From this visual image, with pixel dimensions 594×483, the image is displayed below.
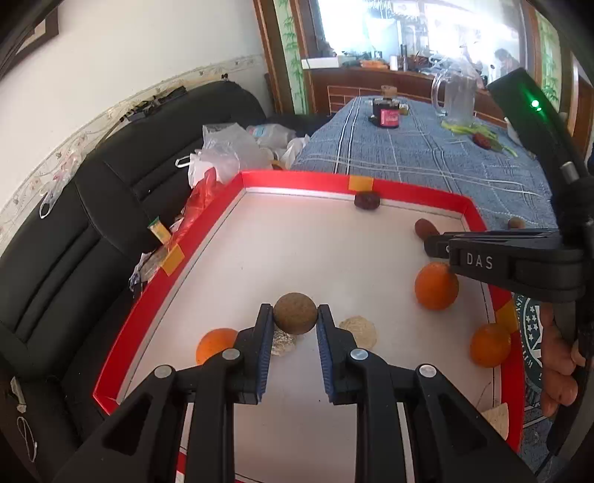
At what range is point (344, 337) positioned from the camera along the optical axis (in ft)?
0.298

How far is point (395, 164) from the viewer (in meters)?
0.290

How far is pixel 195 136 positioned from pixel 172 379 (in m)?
1.054

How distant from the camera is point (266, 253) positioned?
0.191 metres

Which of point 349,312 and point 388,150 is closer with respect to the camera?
point 349,312

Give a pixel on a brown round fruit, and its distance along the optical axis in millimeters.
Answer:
[295,314], 113 millimeters

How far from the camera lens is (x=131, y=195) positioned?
68.6cm

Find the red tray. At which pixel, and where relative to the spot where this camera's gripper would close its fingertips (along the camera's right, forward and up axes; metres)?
(297, 181), offset (0.003, 0.109, 0.110)

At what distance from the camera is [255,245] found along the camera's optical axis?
0.653 ft

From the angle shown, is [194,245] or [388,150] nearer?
[194,245]

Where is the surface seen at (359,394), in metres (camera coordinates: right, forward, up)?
(0.022, 0.065, -0.048)

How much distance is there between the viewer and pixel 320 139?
1.169ft

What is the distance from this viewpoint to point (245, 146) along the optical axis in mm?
661

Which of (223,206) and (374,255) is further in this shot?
(223,206)

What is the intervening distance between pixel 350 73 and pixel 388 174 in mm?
985

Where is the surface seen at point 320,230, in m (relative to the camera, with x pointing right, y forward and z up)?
(0.023, 0.205, 0.019)

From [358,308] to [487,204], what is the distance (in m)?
0.237

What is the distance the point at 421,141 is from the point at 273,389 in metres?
0.431

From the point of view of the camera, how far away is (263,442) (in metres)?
0.094
